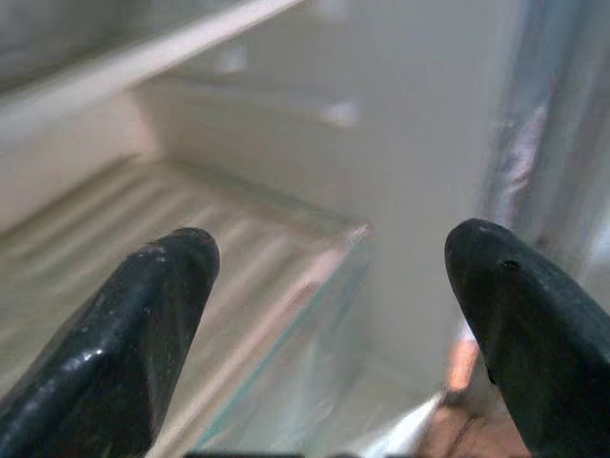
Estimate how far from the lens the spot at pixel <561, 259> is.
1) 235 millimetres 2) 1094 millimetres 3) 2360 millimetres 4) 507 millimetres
1)
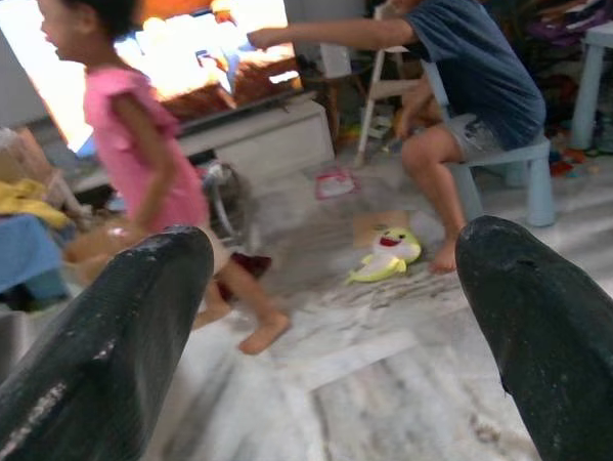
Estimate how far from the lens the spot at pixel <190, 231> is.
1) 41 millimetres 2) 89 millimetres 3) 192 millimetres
2)
